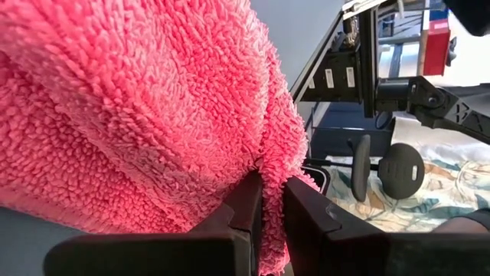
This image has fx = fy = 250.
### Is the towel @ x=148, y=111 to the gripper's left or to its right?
left

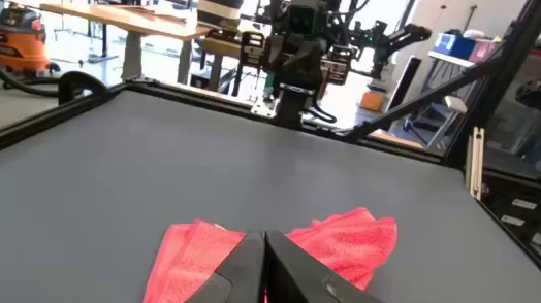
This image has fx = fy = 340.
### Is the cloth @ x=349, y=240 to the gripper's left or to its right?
right

